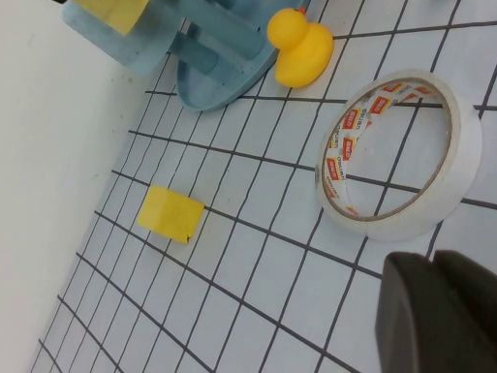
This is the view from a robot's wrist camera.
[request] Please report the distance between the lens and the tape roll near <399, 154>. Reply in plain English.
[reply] The z-distance from the camera to the tape roll near <399, 154> is 0.33m.
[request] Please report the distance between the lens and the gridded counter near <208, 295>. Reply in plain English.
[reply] The z-distance from the camera to the gridded counter near <208, 295> is 0.42m.
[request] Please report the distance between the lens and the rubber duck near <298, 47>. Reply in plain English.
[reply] The z-distance from the camera to the rubber duck near <298, 47> is 0.41m.
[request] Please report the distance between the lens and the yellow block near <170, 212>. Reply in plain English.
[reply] The z-distance from the camera to the yellow block near <170, 212> is 0.46m.
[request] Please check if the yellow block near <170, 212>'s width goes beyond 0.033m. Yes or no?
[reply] yes
